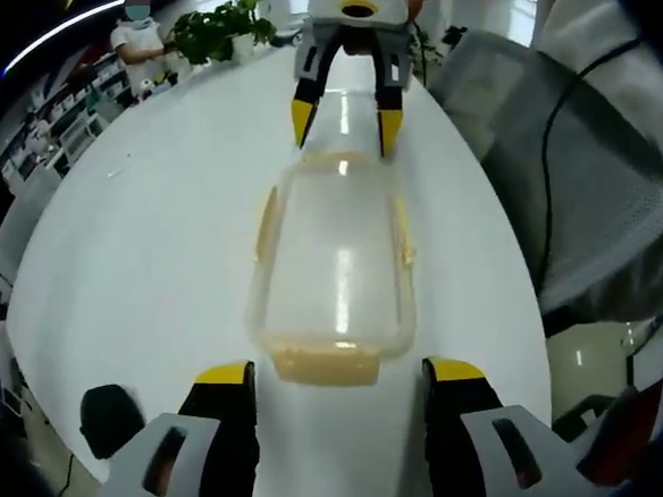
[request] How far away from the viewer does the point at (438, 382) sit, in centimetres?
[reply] 8 centimetres.
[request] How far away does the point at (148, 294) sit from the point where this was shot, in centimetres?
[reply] 17 centimetres.
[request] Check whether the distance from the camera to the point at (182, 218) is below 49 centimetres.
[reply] Yes.
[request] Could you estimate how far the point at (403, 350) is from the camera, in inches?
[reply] 5 inches.
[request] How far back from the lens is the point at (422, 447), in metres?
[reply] 0.10 metres.
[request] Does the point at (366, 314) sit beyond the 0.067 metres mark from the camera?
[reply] Yes.
